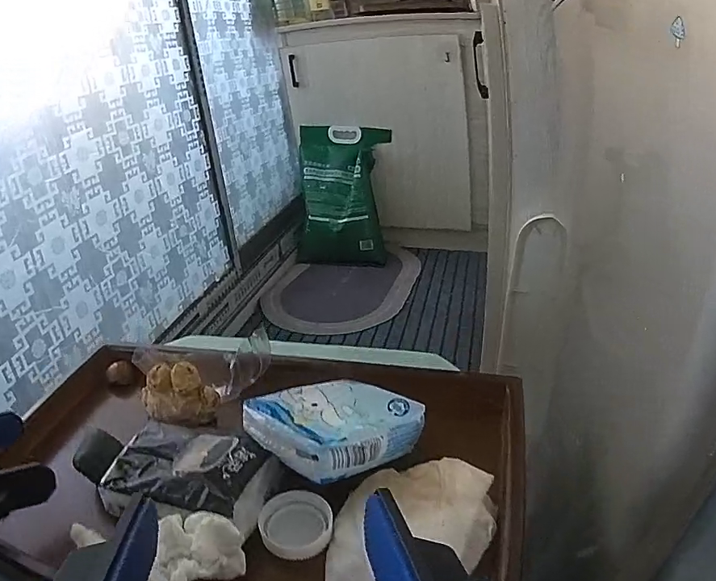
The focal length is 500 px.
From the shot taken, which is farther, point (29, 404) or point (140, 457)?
point (29, 404)

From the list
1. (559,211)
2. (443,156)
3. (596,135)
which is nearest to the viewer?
(596,135)

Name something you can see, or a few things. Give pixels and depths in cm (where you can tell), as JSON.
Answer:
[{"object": "black packet", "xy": [179, 464], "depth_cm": 19.3}, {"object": "white lid", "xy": [296, 523], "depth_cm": 18.8}, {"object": "crumpled white tissue", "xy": [195, 549], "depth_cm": 15.6}, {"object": "white wrapper", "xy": [414, 520]}, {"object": "blue-white tissue pack", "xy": [333, 429], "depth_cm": 20.0}, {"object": "patterned glass door", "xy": [2, 165]}]

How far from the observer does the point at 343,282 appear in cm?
137.2

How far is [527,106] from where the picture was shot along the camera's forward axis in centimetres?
50.3

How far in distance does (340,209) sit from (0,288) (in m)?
1.01

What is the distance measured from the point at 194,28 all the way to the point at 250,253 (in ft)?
2.00

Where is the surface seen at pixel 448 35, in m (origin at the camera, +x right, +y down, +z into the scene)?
(0.277, -0.710, 1.236)

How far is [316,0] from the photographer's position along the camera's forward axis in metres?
1.33

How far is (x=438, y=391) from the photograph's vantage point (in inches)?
10.22

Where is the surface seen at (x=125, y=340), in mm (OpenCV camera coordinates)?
(-414, 84, 817)

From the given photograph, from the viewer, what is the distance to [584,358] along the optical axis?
308 millimetres

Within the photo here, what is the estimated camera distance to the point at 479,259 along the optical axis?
1.48m

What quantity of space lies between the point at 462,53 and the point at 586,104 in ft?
3.61

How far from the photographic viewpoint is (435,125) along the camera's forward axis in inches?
54.02

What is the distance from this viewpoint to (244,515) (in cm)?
17.9

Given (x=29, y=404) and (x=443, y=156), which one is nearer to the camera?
(x=29, y=404)

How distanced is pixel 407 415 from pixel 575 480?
0.459ft
